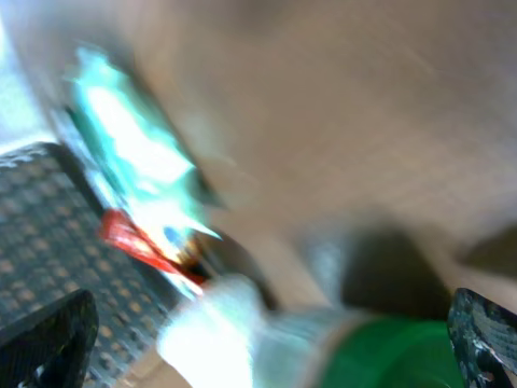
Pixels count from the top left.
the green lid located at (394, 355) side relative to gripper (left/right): Right
